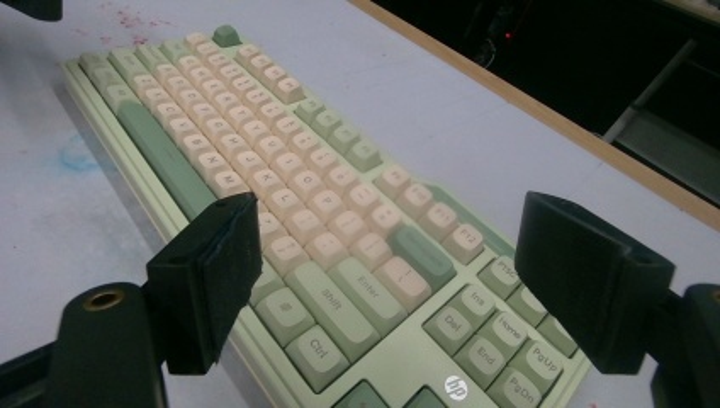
After img = np.fliplr(img), which side of the Ctrl key @ <318, 359> is the green space bar @ <191, 192> on, left or right?
Answer: right
If the photo is rotated 90 degrees clockwise, which ends up farther right: the green space bar @ <191, 192> or the Ctrl key @ <318, 359>?
Answer: the green space bar
A horizontal scan of the image sees the Ctrl key @ <318, 359> before the green space bar @ <191, 192>. At which edge, left or right, does the scan finish?
Answer: left
